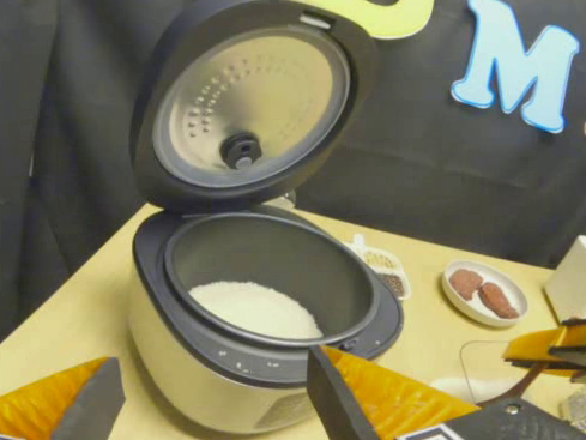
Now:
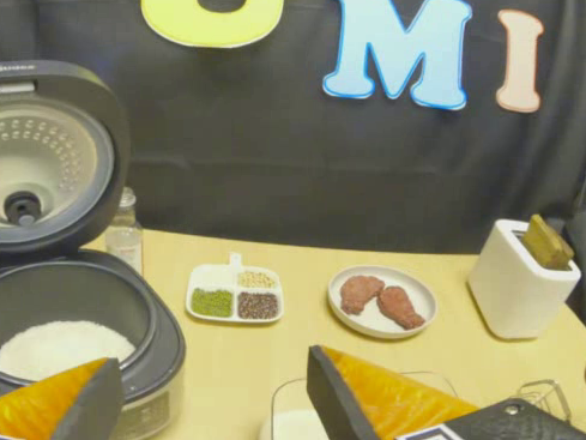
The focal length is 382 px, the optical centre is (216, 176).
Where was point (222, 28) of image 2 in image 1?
[377, 18]
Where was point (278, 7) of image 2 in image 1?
[428, 10]
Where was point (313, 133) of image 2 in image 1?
[434, 133]
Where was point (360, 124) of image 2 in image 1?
[474, 131]
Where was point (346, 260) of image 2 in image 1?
[451, 254]
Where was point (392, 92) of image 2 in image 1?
[507, 107]
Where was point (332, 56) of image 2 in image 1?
[463, 65]
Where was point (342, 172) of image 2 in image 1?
[453, 170]
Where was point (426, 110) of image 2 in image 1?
[530, 129]
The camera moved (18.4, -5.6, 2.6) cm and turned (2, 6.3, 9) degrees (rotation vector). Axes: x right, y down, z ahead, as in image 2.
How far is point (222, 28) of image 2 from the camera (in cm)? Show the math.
Same point in image 1: (377, 18)
Lens distortion: too large to triangulate
Estimated depth: about 72.3 cm
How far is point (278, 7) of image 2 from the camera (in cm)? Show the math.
Same point in image 1: (428, 10)
Lens distortion: too large to triangulate
Estimated depth: about 70.8 cm
